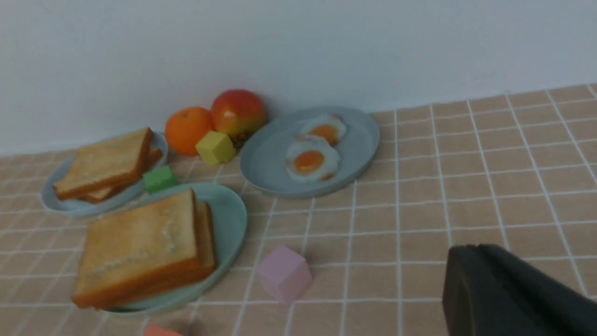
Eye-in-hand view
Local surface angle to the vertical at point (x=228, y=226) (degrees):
79 deg
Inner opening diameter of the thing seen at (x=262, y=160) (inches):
6.8 inches
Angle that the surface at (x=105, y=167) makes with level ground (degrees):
3 deg
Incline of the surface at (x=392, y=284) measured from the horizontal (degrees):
0 deg
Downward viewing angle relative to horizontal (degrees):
36 deg
